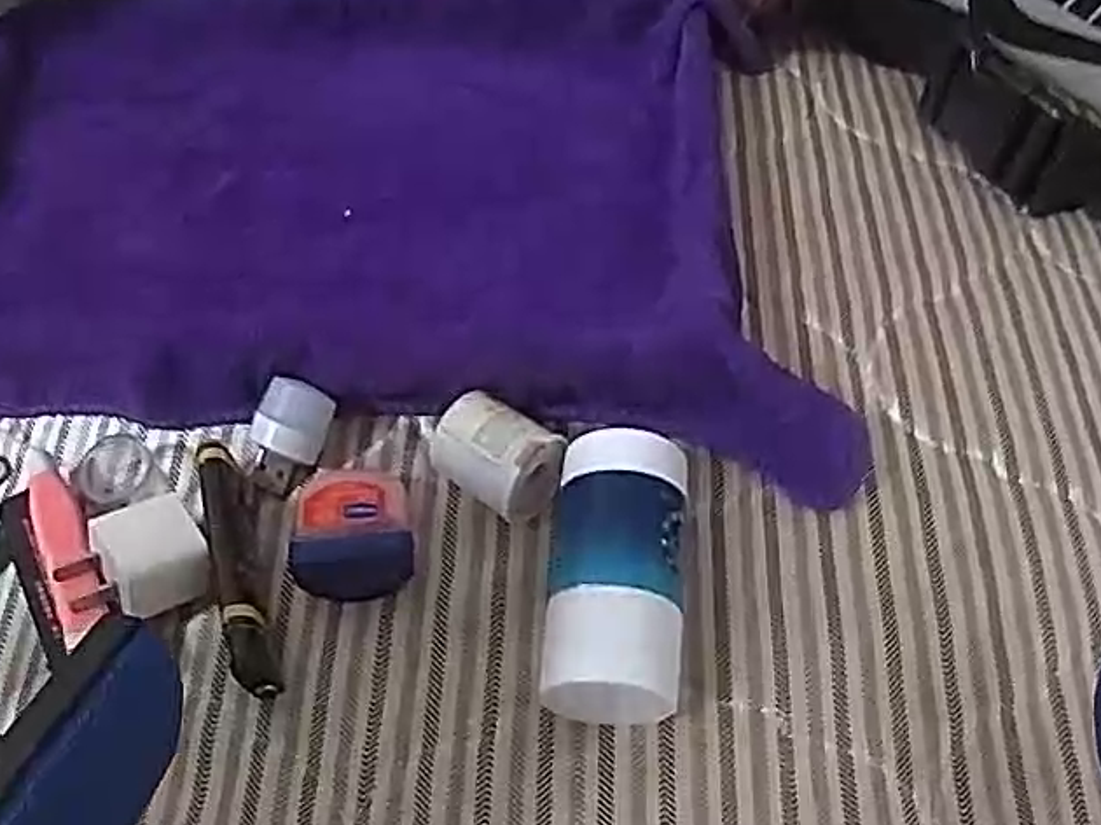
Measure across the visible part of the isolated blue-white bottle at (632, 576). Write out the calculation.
True span ≈ 3.4 cm
Edges: (548, 571), (681, 580)
Span in pixels = √((681 - 548)² + (580 - 571)²) = 133 px
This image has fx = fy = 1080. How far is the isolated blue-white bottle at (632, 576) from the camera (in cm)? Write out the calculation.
Distance from the camera = focal length × true span / span in pixels = 1080 × 3.4 / 133 = 27.6 cm
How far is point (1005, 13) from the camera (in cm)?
43.3
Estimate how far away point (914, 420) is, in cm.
34.0
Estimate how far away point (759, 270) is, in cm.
38.5
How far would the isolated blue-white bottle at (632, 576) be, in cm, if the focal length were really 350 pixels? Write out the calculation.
Distance from the camera = focal length × true span / span in pixels = 350 × 3.4 / 133 = 8.9 cm
